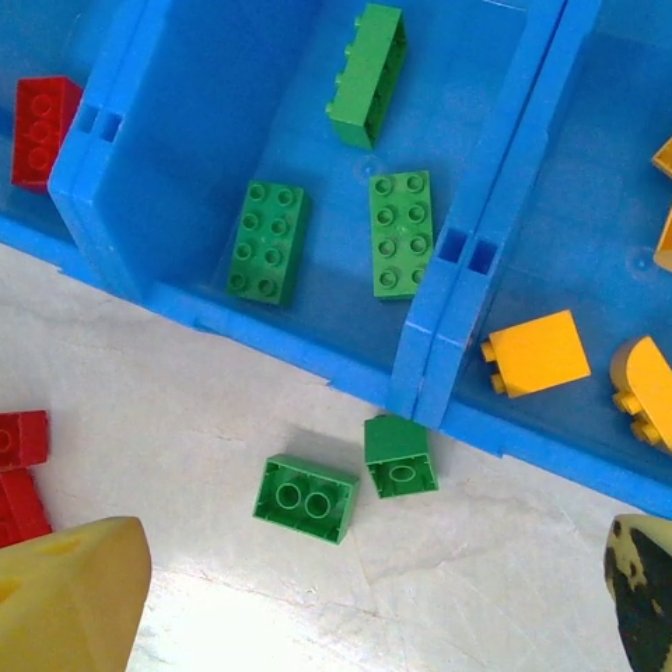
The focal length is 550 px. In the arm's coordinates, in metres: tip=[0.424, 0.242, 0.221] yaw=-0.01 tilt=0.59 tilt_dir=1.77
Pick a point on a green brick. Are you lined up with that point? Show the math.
Green brick: at (307, 497)
Going straight down, the gripper lands at: (424, 451)
Offset right in the picture ≈ -0.061 m
Offset up in the picture ≈ -0.025 m
Picture right, in the arm's axes = (cos(yaw), sin(yaw)) = (cos(-0.01), sin(-0.01)) = (1.000, -0.010)
Picture up, in the arm's axes = (-sin(yaw), cos(yaw)) = (0.010, 1.000)
Move = offset right · picture right + offset up · picture up = -0.061 · (1.000, -0.010) + (-0.025) · (0.010, 1.000) = (-0.061, -0.024) m
Target = tip + move = (0.424, 0.242) + (-0.061, -0.024) = (0.363, 0.218) m
Distance to move = √((-0.061)² + (-0.024)²) = 0.066 m
Lined up (within 0.02 m)? 0.066 ≥ 0.02, so no
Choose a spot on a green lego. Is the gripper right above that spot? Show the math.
Green lego: at (375, 56)
Going straight down, the gripper lands at: (424, 451)
Offset right in the picture ≈ -0.019 m
Offset up in the picture ≈ 0.197 m
Picture right, in the arm's axes = (cos(yaw), sin(yaw)) = (cos(-0.01), sin(-0.01)) = (1.000, -0.010)
Picture up, in the arm's axes = (-sin(yaw), cos(yaw)) = (0.010, 1.000)
Move = offset right · picture right + offset up · picture up = -0.019 · (1.000, -0.010) + 0.197 · (0.010, 1.000) = (-0.017, 0.197) m
Target = tip + move = (0.424, 0.242) + (-0.017, 0.197) = (0.407, 0.439) m
Distance to move = √((-0.017)² + 0.197²) = 0.198 m
Lined up (within 0.02 m)? 0.198 ≥ 0.02, so no
